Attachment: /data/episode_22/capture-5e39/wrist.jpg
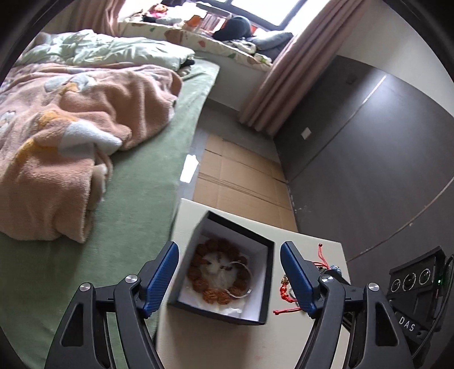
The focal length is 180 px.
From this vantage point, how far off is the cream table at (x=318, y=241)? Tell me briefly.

Maybe 37.0 centimetres.

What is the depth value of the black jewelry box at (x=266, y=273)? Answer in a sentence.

The camera is 20.4 centimetres from the black jewelry box at (x=266, y=273).

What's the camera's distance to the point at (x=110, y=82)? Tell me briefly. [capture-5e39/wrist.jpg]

Around 22.9 centimetres.

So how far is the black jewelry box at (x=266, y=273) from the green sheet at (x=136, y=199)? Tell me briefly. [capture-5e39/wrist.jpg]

Around 20.9 centimetres.

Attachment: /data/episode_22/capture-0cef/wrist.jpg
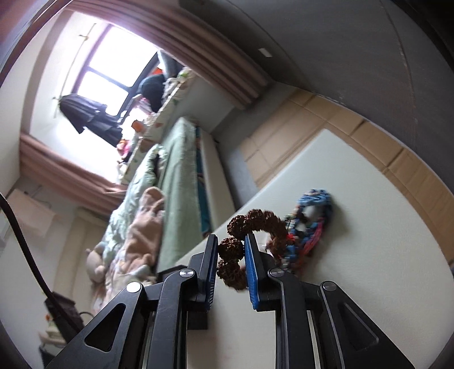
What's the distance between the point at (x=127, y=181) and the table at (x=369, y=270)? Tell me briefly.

Best guess: 220.7 centimetres.

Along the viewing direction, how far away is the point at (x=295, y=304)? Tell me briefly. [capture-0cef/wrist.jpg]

The camera is 5.4 centimetres from the point at (x=295, y=304).

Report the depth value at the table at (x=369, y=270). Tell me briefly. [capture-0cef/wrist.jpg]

Somewhere near 11.9 centimetres.

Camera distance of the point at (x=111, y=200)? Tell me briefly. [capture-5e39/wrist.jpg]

Estimated at 21.0 centimetres.

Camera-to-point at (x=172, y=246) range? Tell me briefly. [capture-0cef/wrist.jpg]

Looks like 47.3 centimetres.

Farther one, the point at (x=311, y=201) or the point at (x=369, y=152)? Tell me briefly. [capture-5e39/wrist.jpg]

the point at (x=311, y=201)

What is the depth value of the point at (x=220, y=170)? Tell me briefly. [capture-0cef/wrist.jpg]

The depth is 112.9 centimetres.

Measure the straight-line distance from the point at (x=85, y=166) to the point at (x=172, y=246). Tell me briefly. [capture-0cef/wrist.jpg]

Around 205.3 centimetres, point to point.

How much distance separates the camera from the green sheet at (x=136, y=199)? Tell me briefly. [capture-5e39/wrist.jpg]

Depth: 23.3 centimetres.

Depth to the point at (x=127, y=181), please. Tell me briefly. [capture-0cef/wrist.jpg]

Maybe 183.8 centimetres.

